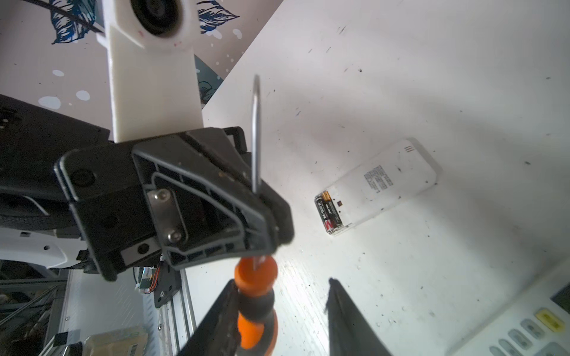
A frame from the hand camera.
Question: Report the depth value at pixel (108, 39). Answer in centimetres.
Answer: It's roughly 8.9 centimetres from the lens.

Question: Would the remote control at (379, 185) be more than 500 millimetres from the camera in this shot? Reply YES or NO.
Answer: NO

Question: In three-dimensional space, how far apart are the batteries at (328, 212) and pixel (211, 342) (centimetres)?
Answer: Roughly 19.9 centimetres.

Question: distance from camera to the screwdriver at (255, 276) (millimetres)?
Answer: Its depth is about 88 millimetres.

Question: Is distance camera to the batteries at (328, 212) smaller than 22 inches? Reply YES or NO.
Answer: YES

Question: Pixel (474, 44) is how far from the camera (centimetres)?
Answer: Maybe 22.3 centimetres.

